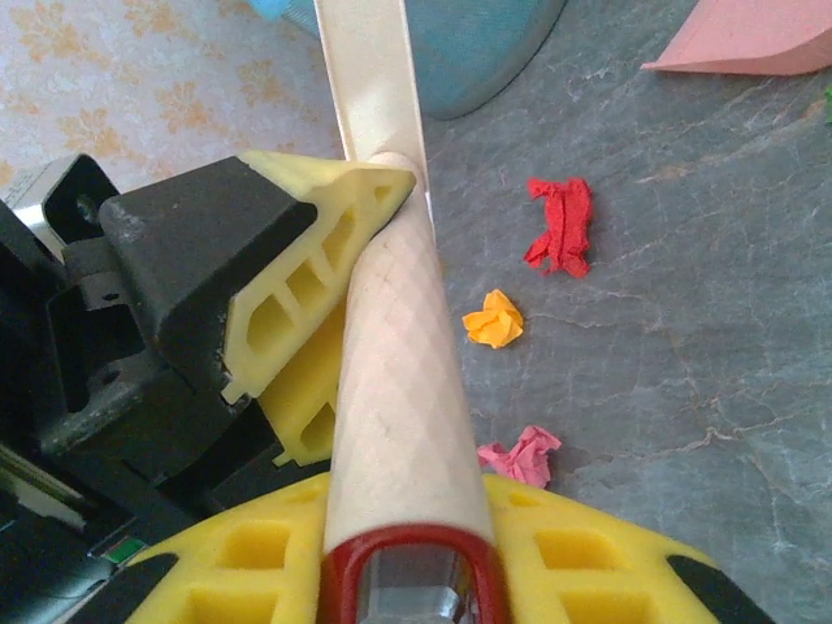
Question: Suppose the red wad at (562,224) stays put and the gripper edges left from the camera's view. Does the gap between them shrink?
Answer: no

Question: If this photo were flipped vertically, would the orange wad at (494,319) appear on the left or right side of the gripper?
Answer: right

Question: From the camera's view, to sweep the pink wad at (520,455) away from the gripper, do you sweep to the left?
Answer: no

